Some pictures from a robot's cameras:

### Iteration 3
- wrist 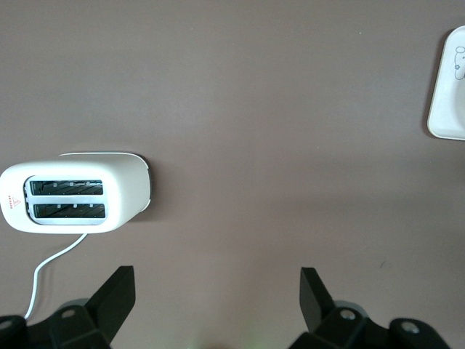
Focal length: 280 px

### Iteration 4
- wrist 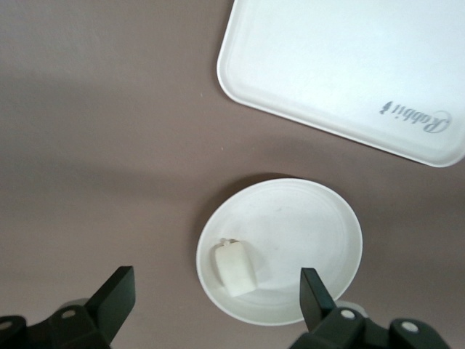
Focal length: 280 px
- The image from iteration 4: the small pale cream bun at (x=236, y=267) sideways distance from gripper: Right: 1.2 centimeters
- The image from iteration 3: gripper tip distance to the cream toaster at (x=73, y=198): 43.9 centimeters
